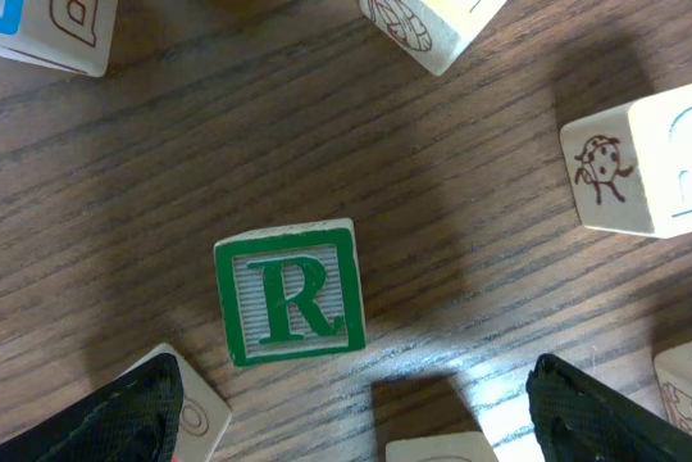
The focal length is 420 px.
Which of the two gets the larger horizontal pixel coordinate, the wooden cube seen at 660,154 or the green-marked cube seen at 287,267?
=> the wooden cube
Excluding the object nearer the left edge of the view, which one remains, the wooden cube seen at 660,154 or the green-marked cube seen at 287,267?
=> the wooden cube
